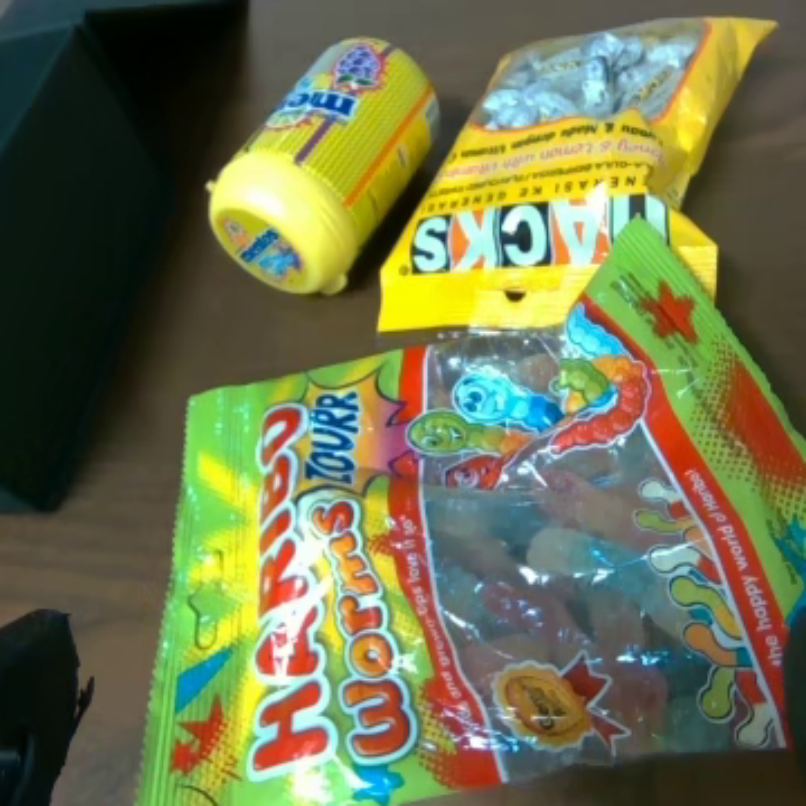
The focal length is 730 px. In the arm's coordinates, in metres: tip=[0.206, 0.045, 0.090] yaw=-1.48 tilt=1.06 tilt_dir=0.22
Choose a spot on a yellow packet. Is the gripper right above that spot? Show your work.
Yellow packet: pixel (576, 155)
Where the gripper would land: (511, 772)
Gap right in the picture ~ 0.038 m
Gap up in the picture ~ 0.173 m
Picture right, in the arm's axes = (cos(yaw), sin(yaw)) = (cos(-1.48), sin(-1.48)) = (0.091, -0.996)
Picture up, in the arm's axes = (-sin(yaw), cos(yaw)) = (0.996, 0.091)
Move = gap right * picture right + gap up * picture up = 0.038 * (0.091, -0.996) + 0.173 * (0.996, 0.091) = (0.176, -0.022) m
Goal = tip + move = (0.206, 0.045) + (0.176, -0.022) = (0.382, 0.023) m
Distance to move = sqrt(0.176**2 + (-0.022)**2) = 0.177 m
Lined up (within 0.02 m)? 0.177 >= 0.02, so no
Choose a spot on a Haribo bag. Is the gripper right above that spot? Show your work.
Haribo bag: pixel (518, 527)
Where the gripper would land: (511, 772)
Gap right in the picture ~ 0.007 m
Gap up in the picture ~ 0.057 m
Picture right, in the arm's axes = (cos(yaw), sin(yaw)) = (cos(-1.48), sin(-1.48)) = (0.091, -0.996)
Picture up, in the arm's axes = (-sin(yaw), cos(yaw)) = (0.996, 0.091)
Move = gap right * picture right + gap up * picture up = 0.007 * (0.091, -0.996) + 0.057 * (0.996, 0.091) = (0.057, -0.002) m
Goal = tip + move = (0.206, 0.045) + (0.057, -0.002) = (0.263, 0.043) m
Distance to move = sqrt(0.057**2 + (-0.002)**2) = 0.057 m
Lined up (within 0.02 m)? 0.057 >= 0.02, so no
